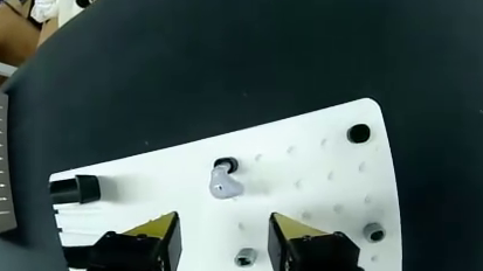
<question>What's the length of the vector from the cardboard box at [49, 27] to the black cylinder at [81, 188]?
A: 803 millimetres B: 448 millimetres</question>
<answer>A</answer>
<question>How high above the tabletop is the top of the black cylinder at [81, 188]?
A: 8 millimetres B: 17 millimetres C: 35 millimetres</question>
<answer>C</answer>
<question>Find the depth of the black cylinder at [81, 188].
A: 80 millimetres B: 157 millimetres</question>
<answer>B</answer>
